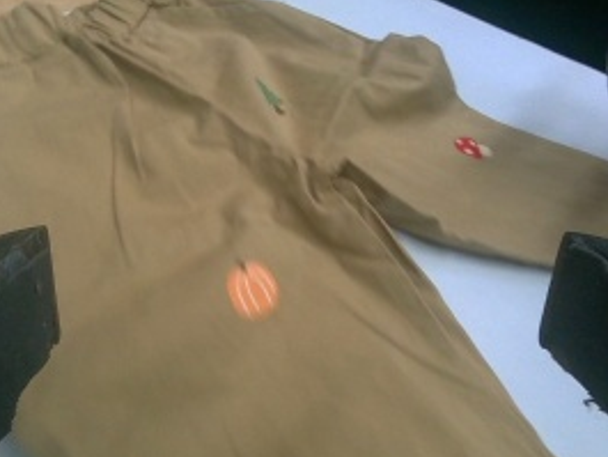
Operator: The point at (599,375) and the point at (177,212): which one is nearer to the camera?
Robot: the point at (599,375)
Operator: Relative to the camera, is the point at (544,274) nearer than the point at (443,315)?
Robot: no
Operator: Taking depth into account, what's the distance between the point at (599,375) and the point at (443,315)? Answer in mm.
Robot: 162 millimeters
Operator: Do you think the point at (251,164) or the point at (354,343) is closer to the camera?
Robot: the point at (354,343)
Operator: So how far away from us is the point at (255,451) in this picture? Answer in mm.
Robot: 173 millimeters
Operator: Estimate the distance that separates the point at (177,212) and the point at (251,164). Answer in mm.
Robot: 57 millimeters
